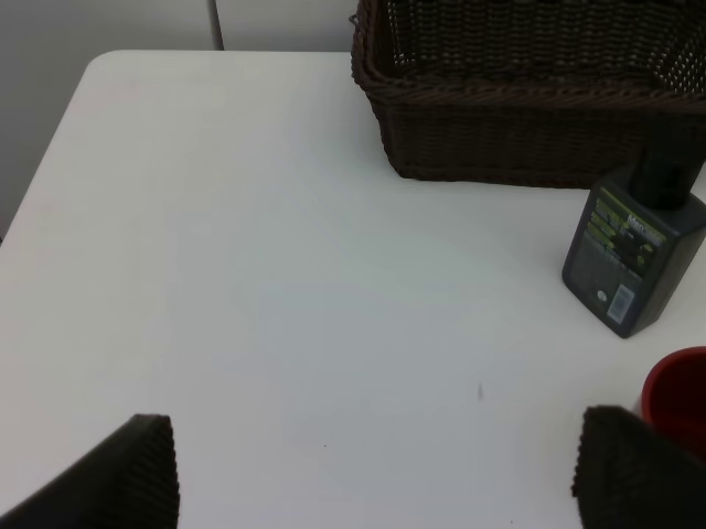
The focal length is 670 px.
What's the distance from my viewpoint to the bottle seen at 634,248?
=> 16.1 inches
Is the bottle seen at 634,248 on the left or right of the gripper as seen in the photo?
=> right
